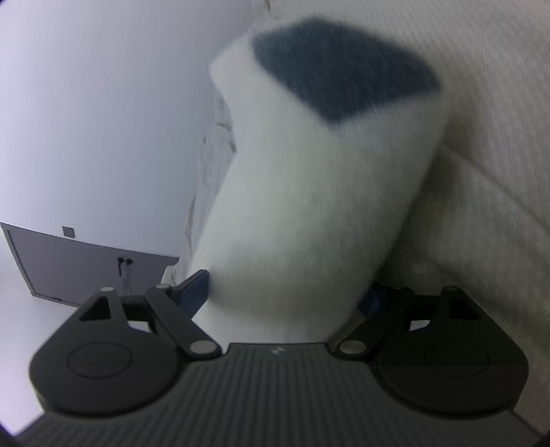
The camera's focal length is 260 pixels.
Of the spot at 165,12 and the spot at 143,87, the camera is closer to the spot at 165,12.
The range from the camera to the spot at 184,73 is 0.897 m.
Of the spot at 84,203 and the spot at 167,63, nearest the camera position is the spot at 167,63.
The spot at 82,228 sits 1.260 m from the camera.
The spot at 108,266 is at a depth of 1.516 m.
